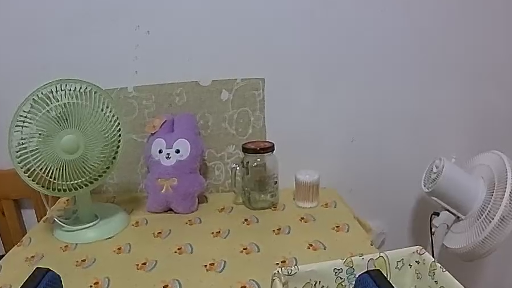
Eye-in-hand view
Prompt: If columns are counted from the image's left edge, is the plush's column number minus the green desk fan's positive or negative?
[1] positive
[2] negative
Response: 1

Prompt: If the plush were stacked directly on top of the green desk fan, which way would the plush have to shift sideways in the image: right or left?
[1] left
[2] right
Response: 1

